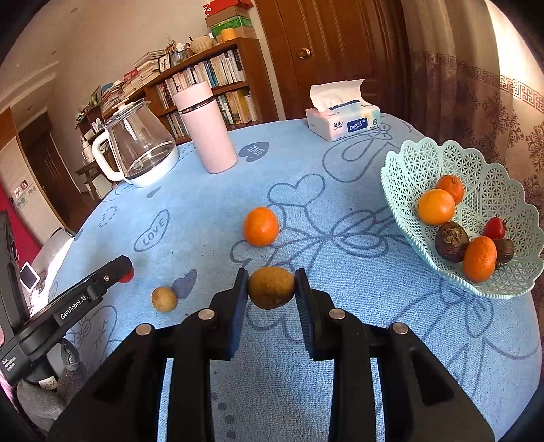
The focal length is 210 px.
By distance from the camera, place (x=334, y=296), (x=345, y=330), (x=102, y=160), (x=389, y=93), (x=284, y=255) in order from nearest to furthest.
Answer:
(x=345, y=330), (x=334, y=296), (x=284, y=255), (x=102, y=160), (x=389, y=93)

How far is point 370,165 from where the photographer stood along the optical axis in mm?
270

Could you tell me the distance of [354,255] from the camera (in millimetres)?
184

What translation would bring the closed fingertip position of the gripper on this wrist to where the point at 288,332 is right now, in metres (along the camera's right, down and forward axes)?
(0.014, 0.050, 0.021)

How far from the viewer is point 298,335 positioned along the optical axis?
0.479 ft

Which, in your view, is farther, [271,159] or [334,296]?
[271,159]

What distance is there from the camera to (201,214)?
0.930 ft

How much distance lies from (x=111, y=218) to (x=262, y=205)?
333mm

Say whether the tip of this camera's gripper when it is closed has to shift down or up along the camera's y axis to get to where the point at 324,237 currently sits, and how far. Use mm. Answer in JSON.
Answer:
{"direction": "up", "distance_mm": 22}

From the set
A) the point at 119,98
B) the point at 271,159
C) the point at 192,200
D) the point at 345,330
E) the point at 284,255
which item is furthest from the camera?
the point at 119,98

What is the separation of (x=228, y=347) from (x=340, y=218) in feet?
0.614

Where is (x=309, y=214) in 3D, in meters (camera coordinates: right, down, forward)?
(0.045, -0.009, 0.234)

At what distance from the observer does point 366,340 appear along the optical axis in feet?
0.197

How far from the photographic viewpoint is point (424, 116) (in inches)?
25.05

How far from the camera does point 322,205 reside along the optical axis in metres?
0.239

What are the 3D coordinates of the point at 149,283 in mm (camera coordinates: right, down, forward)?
(-148, 74, 217)

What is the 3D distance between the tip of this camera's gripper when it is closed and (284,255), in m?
0.077

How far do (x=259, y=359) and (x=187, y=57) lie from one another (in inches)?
57.18

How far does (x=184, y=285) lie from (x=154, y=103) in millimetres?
1564

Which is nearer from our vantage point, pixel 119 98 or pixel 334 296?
pixel 334 296

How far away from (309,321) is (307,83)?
1298 mm

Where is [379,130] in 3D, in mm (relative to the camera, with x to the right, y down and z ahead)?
(216, -181, 341)

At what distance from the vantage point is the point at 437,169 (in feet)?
0.657

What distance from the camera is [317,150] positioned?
1.087 feet

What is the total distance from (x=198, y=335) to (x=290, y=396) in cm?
10.5

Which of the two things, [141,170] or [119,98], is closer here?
[141,170]

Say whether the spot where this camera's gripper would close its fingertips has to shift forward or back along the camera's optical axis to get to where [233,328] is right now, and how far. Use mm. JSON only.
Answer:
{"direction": "back", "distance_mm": 55}
